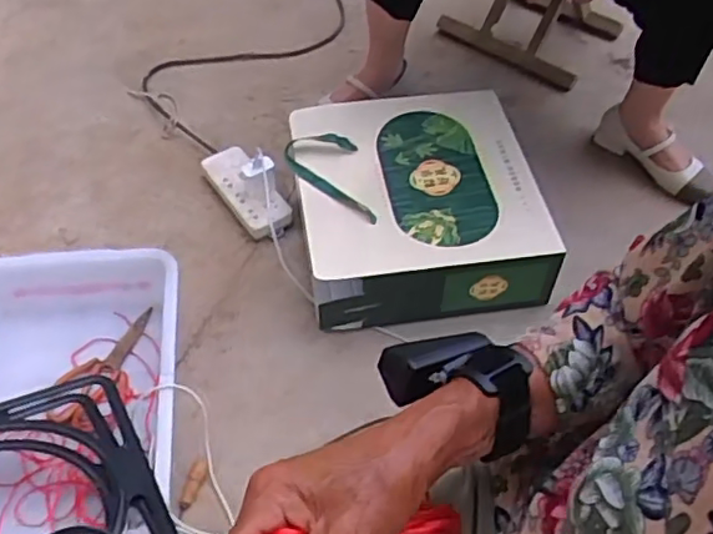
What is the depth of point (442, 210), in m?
1.058
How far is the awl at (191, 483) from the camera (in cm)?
89.0
